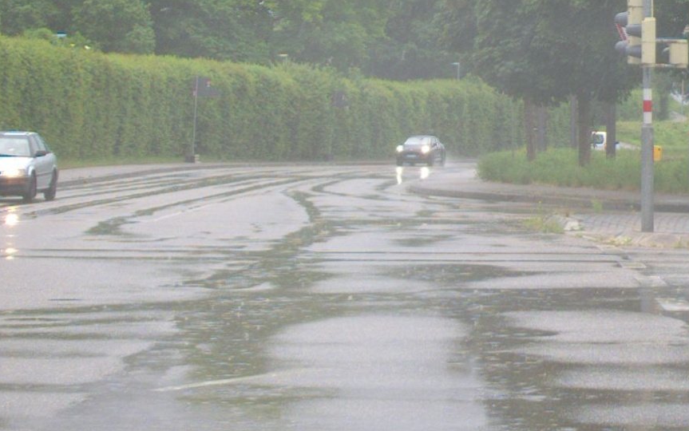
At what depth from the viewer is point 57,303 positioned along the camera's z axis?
69.8 feet

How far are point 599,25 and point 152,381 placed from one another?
39.2 m

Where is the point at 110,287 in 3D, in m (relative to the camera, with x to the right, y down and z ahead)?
(-1.99, 0.61, 23.37)

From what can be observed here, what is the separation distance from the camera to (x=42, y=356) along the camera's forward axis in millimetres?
16667

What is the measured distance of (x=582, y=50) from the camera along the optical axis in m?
63.2

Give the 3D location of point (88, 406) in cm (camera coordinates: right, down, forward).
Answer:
(-132, 98, 1422)

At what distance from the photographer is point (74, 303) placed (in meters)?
21.3

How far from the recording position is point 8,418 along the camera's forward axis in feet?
44.1

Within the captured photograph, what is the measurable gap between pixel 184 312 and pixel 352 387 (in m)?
5.67

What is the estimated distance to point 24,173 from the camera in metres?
52.5

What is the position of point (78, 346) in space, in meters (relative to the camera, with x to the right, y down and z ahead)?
(-1.68, 0.82, 17.42)

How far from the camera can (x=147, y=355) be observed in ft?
55.8

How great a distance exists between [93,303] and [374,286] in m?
3.32

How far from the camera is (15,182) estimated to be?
52.3 meters

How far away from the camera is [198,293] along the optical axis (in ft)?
73.9
